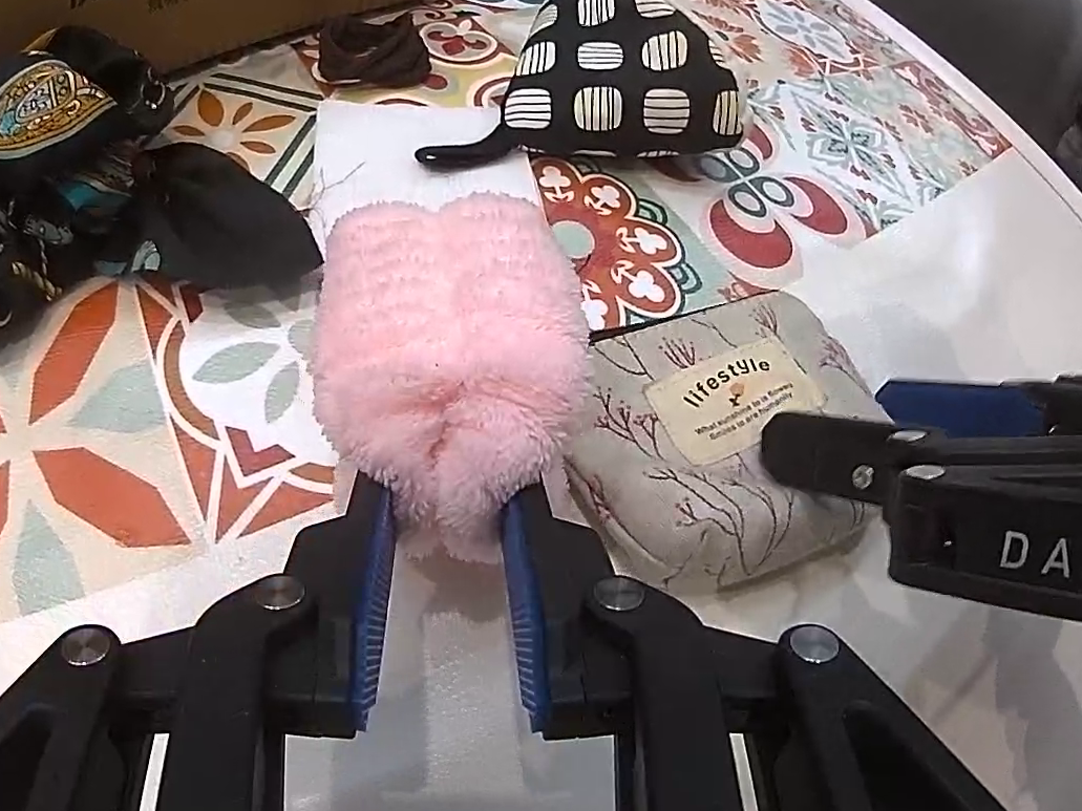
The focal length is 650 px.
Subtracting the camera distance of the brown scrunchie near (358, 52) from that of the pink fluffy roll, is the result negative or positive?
negative
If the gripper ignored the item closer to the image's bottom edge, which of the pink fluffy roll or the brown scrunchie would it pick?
the brown scrunchie
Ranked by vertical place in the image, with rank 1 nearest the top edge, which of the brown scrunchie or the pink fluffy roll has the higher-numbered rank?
the pink fluffy roll
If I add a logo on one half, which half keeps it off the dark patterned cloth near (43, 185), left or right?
right
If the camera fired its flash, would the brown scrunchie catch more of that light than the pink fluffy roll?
no
